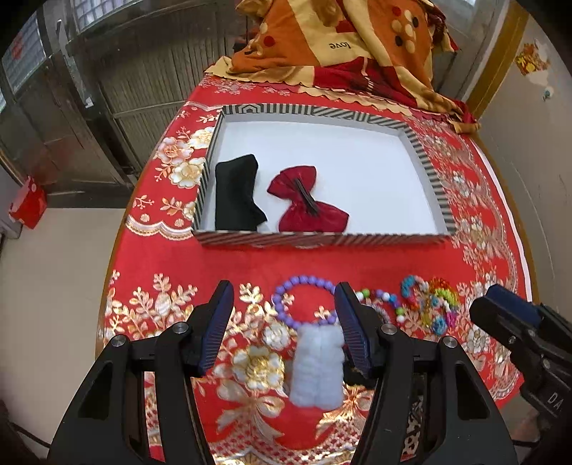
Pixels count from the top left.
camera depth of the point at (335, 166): 30.1 cm
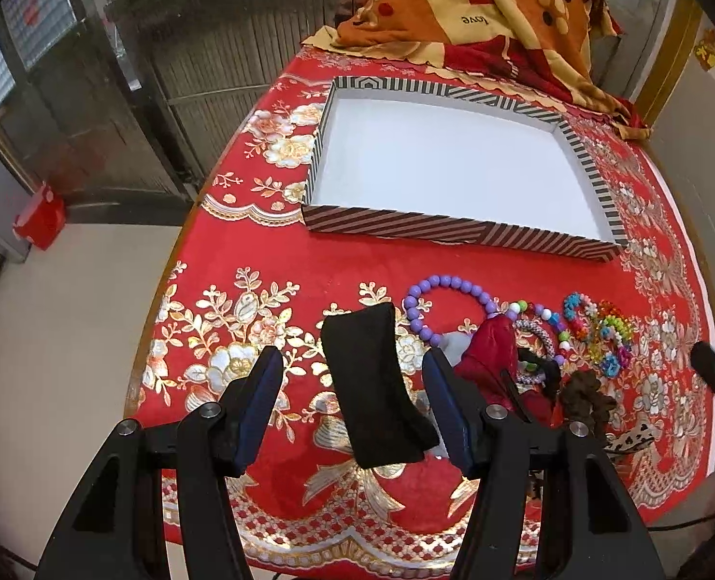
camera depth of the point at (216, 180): 25.8 cm
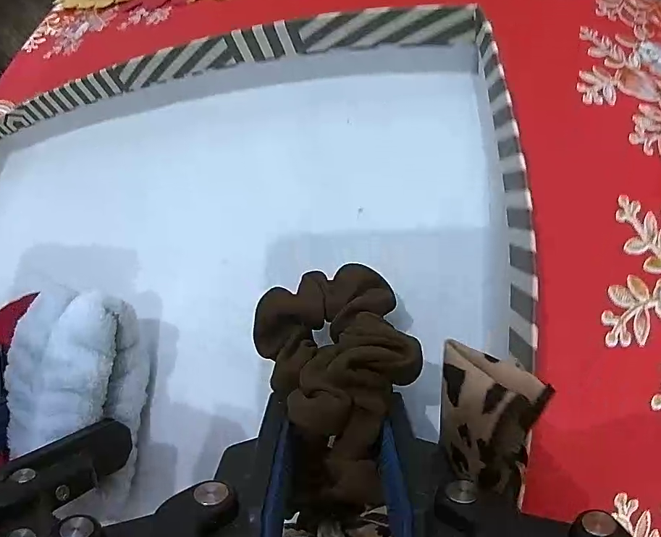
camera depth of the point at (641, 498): 10.3 cm
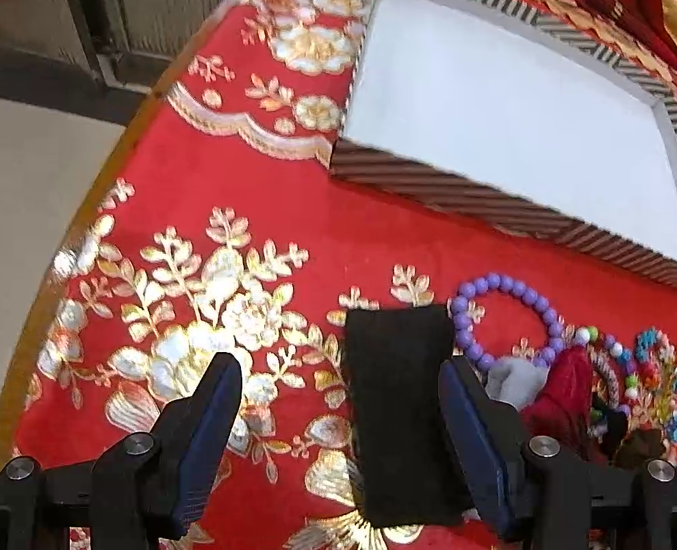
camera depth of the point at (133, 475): 6.8 cm
